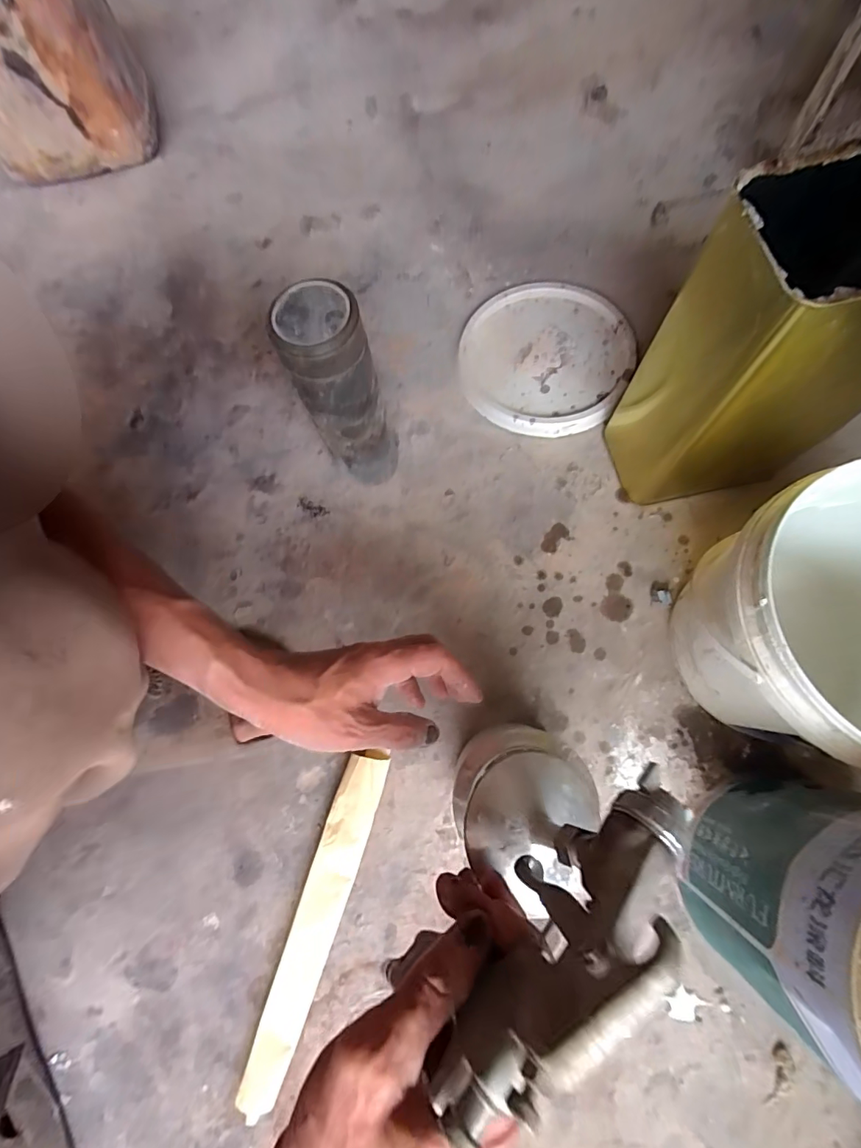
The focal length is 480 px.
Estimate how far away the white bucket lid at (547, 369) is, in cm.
55.4
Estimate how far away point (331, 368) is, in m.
0.408
